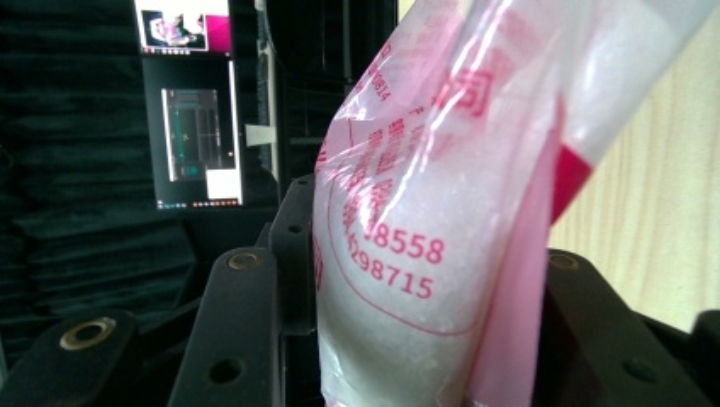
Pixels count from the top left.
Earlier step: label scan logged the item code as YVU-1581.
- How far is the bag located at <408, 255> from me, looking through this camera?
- 6.4 centimeters.
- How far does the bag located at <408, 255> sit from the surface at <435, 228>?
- 0.7 centimeters.
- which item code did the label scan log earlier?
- YVU-1581
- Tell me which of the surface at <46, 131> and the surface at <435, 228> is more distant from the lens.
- The surface at <46, 131>.
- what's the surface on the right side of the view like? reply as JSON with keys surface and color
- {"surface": "wood-grain", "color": "light tan"}
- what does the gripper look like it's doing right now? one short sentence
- It seems to be gripping or picking up a packet with printed text on it.
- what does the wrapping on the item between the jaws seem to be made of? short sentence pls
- It looks like thin, shiny, see-through plastic film.
